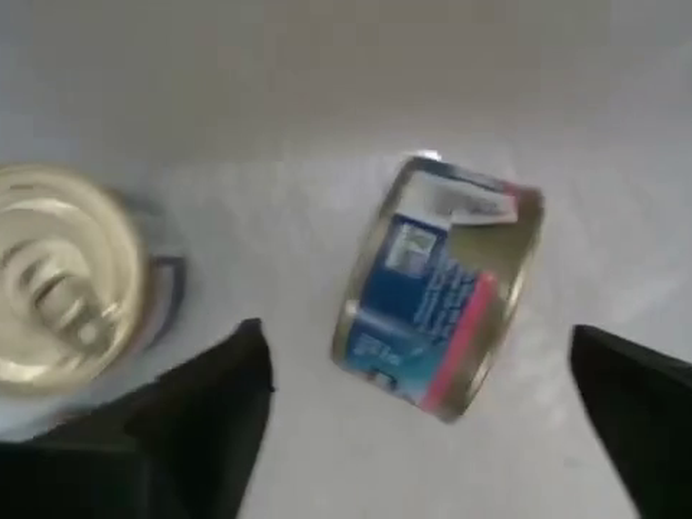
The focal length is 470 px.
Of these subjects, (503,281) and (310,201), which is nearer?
(503,281)

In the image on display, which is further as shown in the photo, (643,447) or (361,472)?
(361,472)

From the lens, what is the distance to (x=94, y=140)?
22.6cm

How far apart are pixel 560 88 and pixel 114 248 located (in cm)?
19.6

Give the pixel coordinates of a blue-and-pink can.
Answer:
(440, 294)

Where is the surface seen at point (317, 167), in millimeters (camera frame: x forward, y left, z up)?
(214, 12, 41)

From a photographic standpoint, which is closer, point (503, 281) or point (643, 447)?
point (643, 447)

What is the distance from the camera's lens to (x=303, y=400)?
210 mm

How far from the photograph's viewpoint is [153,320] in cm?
19.5

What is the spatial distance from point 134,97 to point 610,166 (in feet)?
0.720

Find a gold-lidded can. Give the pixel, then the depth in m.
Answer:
(33, 274), 0.177 m

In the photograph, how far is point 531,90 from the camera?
8.05 inches

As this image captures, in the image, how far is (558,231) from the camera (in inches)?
7.90

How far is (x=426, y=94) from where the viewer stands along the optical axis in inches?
8.27

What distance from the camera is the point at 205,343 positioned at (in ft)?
0.712

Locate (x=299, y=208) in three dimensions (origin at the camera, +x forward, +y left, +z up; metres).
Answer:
(0.215, 0.021, 0.023)

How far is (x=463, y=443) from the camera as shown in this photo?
200 mm

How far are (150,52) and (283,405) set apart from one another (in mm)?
173

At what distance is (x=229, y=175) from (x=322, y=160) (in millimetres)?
43
